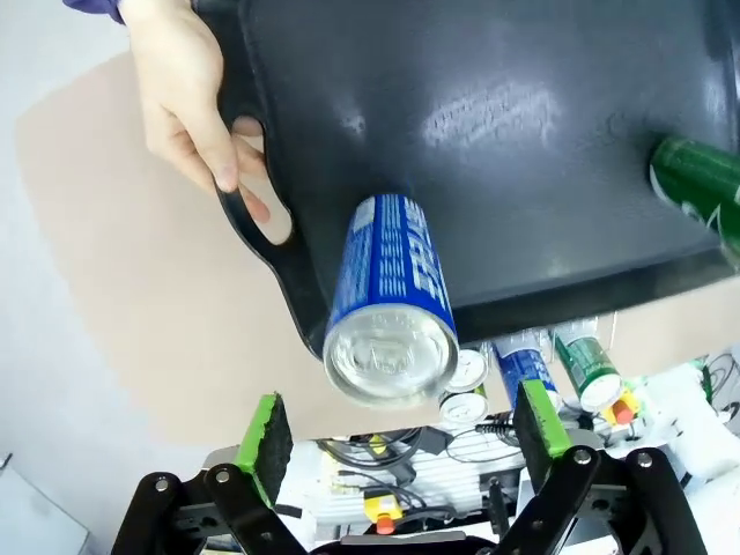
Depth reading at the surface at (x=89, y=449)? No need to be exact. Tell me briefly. 2118 mm.
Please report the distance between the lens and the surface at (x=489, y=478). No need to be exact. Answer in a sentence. Its depth is about 880 mm.
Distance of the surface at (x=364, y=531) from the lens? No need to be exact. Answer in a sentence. That's 978 mm.
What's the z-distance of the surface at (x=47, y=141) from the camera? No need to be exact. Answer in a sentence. That's 406 mm.
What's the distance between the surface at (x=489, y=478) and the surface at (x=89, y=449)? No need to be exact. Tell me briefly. ~2495 mm
